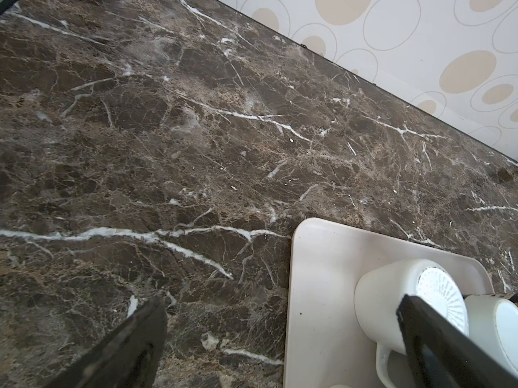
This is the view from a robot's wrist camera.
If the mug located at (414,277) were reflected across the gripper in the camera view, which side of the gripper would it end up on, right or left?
left

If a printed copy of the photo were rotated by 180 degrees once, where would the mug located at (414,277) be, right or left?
left

